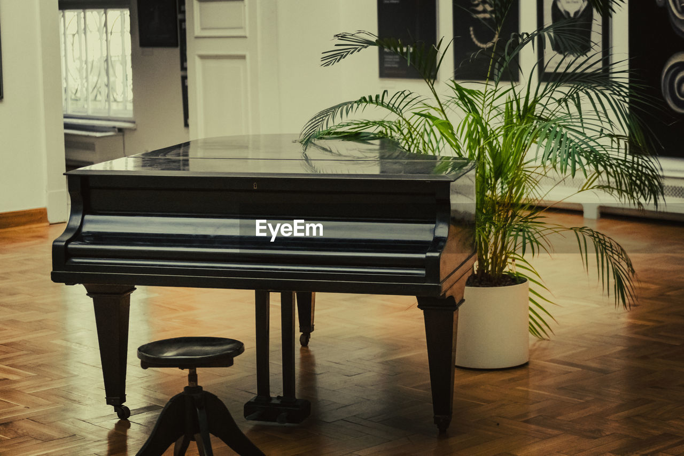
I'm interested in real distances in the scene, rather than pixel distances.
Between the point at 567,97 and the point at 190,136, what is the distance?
7.53 meters

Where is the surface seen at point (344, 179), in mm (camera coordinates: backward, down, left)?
(-4527, -147, -7)

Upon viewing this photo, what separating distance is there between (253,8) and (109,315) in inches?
290

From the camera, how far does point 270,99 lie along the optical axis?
41.2 feet

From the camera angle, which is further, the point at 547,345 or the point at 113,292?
the point at 547,345

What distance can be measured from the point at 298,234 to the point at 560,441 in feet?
3.61

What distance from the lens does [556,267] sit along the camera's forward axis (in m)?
9.18

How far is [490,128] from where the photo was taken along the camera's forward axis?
5.89 meters

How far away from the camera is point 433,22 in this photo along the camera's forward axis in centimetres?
1337

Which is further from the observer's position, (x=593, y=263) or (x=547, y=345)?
(x=593, y=263)

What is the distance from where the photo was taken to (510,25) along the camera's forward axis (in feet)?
40.9

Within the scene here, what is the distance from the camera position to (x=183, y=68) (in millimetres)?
15692

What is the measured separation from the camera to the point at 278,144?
6156 mm

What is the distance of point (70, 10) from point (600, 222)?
27.5 ft

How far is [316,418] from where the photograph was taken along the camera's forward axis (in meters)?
5.26

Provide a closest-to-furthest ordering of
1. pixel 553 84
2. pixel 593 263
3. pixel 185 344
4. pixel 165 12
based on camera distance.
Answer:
pixel 185 344
pixel 553 84
pixel 593 263
pixel 165 12

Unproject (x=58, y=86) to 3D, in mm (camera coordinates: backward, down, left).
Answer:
(-12206, -1149, 2309)

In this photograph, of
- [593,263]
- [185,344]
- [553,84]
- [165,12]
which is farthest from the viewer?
[165,12]

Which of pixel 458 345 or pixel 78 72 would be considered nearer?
pixel 458 345

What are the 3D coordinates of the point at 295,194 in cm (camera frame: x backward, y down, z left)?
(-463, -10, 14)

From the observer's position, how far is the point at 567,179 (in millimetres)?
12241

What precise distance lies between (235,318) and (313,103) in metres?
6.02

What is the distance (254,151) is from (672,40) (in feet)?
19.1
